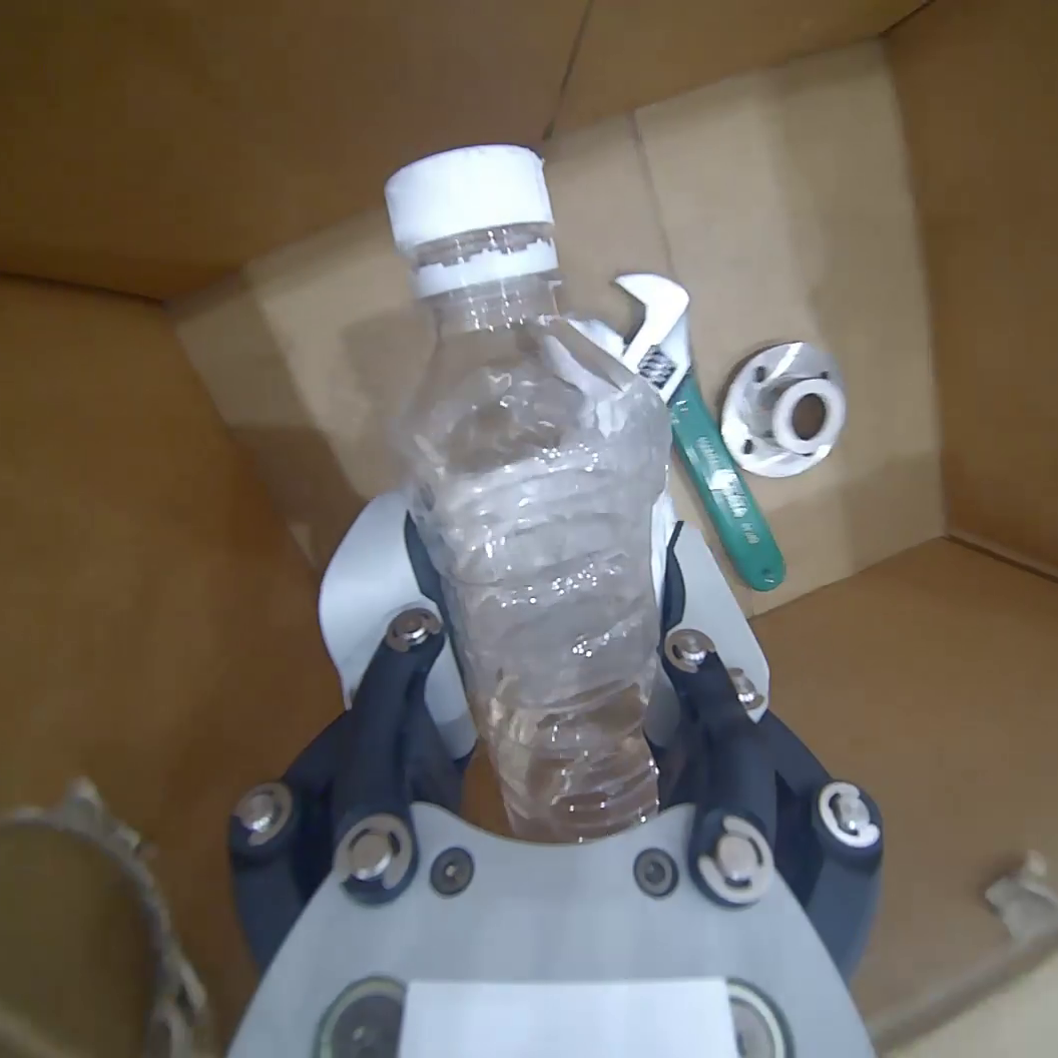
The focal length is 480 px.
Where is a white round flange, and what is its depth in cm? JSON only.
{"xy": [784, 410], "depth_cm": 19.3}
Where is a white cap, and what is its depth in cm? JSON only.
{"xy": [472, 198], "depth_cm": 8.0}
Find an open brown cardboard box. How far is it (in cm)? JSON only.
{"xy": [1039, 299], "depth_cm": 15.8}
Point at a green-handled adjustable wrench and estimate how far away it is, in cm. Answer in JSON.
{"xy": [716, 473], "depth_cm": 20.7}
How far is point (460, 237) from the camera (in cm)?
8.3
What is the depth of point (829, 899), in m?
0.060
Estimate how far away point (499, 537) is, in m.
0.094
